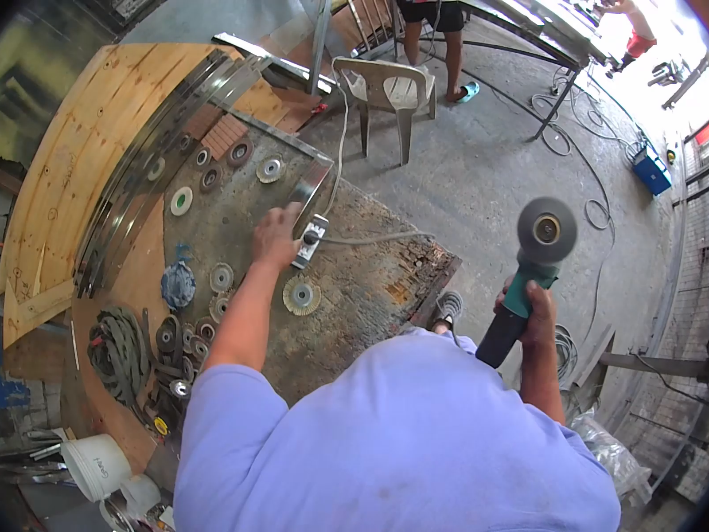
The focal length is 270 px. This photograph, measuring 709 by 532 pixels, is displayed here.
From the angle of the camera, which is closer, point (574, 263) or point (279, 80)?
point (574, 263)

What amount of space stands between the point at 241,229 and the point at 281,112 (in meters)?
1.128

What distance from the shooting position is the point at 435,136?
4.781 feet

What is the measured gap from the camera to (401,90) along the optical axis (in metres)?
1.123

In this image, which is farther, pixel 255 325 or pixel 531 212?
pixel 255 325

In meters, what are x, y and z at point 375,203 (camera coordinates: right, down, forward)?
(0.050, -0.148, 0.636)

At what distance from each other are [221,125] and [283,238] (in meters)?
0.564

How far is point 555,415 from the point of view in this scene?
12.06 inches

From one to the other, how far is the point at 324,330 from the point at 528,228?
1.559 feet

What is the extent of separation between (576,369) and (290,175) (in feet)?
5.737

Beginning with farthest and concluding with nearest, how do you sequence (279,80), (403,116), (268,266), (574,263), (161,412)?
(279,80) > (574,263) > (403,116) > (161,412) > (268,266)

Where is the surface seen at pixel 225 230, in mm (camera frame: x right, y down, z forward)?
(-361, -101, 699)

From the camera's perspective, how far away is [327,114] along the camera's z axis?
1.565 metres

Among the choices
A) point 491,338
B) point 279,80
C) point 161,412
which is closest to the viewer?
point 491,338

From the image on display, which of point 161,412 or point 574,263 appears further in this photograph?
point 574,263

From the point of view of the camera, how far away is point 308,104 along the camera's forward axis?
1.516 meters

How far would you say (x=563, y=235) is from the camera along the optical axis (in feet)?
0.914

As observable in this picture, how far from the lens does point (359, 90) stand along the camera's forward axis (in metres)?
1.091

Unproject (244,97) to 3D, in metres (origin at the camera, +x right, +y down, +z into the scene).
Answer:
(-0.618, -0.958, 1.245)

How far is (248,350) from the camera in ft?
1.141

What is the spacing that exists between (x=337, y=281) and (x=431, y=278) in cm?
21.7

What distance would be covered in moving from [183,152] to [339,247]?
0.686 m

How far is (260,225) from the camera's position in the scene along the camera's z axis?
54.2 centimetres
